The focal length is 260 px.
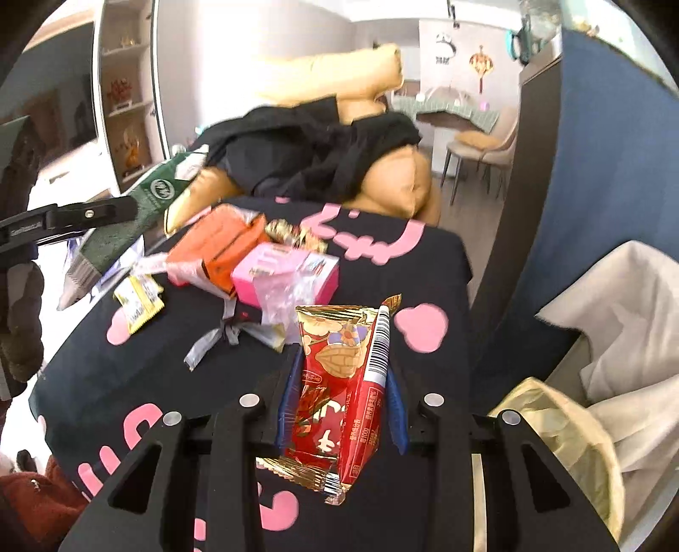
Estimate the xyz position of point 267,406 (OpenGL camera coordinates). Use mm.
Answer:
(-23, -39, -76)

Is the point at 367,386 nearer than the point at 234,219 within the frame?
Yes

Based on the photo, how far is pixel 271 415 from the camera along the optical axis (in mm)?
72

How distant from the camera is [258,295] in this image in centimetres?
27.4

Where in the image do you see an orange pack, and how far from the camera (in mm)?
[225,246], 330 mm

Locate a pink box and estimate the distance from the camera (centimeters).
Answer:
(264,260), 30.0 centimeters

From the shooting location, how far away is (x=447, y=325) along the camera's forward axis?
0.964 feet

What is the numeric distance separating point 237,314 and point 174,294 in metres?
0.119

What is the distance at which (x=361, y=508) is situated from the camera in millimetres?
148

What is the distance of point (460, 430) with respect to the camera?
0.060m

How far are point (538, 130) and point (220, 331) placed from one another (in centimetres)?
60.0

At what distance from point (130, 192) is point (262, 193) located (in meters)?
0.509

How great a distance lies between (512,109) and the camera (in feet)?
4.609

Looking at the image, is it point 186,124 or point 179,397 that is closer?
point 179,397

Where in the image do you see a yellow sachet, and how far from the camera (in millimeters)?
(140,302), 281 millimeters

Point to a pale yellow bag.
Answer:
(565, 450)

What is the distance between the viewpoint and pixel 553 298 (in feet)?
1.112

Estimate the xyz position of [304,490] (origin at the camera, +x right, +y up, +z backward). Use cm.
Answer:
(-2.8, -16.1, -15.9)

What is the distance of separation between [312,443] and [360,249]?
344 mm

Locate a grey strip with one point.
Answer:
[204, 344]

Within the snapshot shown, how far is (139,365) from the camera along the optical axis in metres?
0.231

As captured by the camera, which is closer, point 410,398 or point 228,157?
point 410,398
